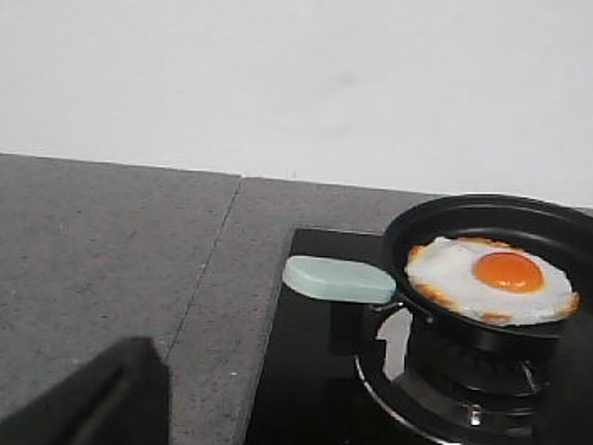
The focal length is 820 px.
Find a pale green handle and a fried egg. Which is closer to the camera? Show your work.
Pale green handle: pixel (316, 276), depth ≈ 40.1 cm
Fried egg: pixel (486, 280), depth ≈ 49.3 cm
Comparison: 40.1 < 49.3
Closer: pale green handle
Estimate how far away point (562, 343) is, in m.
0.124
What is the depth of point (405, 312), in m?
0.543
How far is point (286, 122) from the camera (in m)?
0.753
